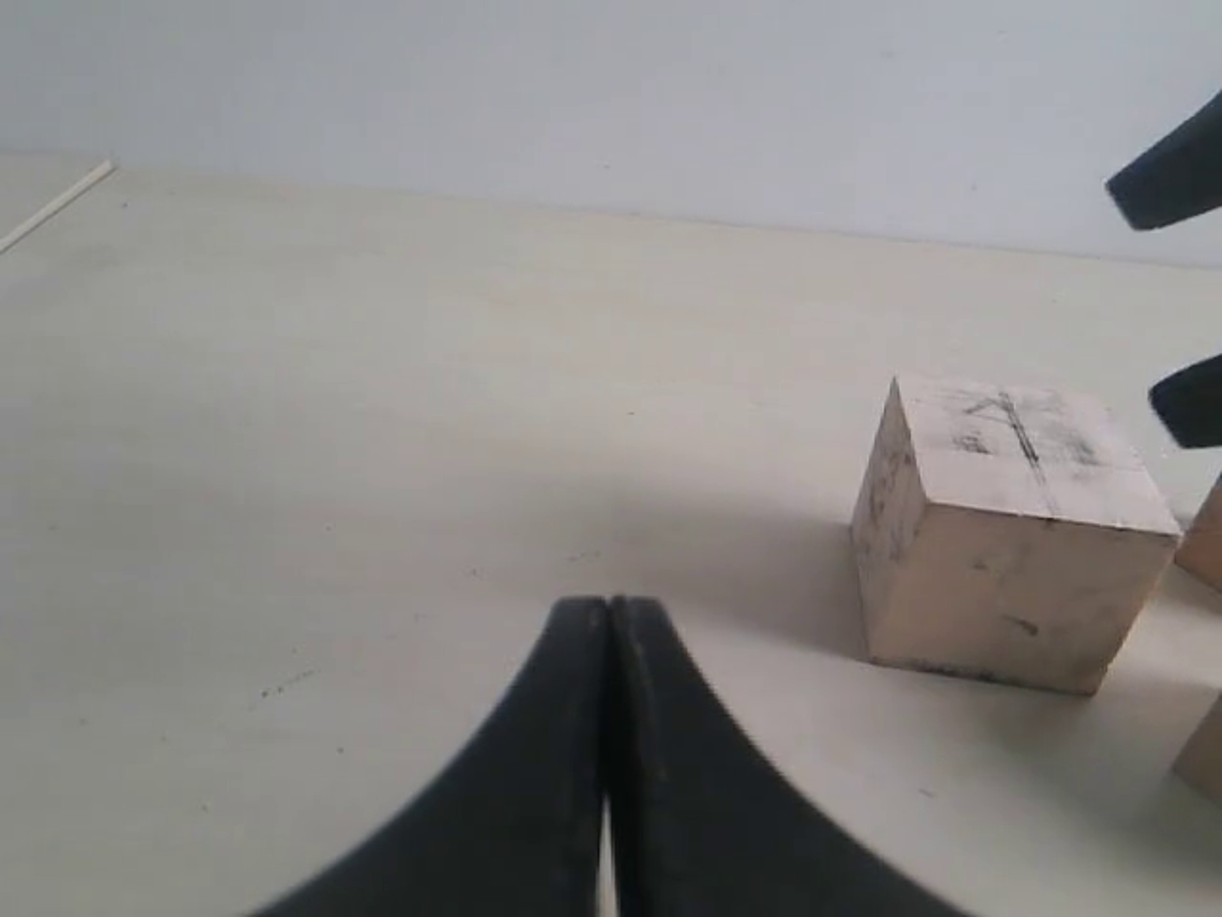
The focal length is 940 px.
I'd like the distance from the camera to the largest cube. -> 299 millimeters
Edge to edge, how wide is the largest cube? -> 110 millimeters
